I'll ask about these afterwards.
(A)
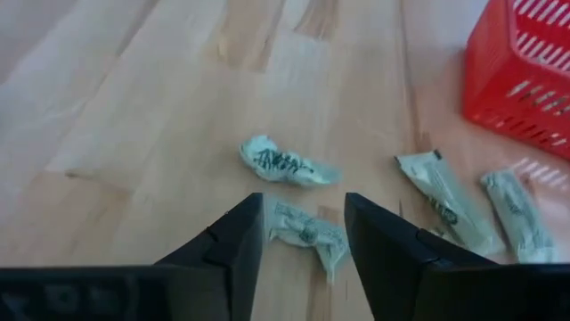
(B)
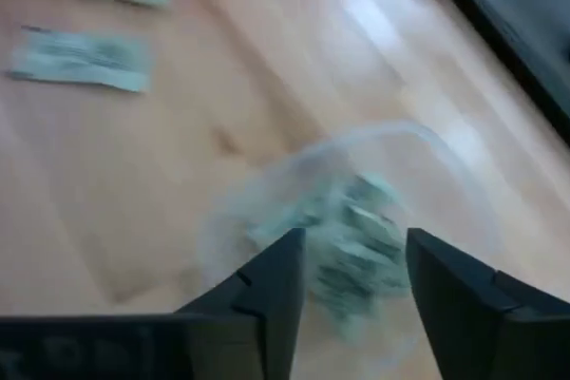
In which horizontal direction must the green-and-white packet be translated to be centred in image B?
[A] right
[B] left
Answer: A
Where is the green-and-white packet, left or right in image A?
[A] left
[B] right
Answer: B
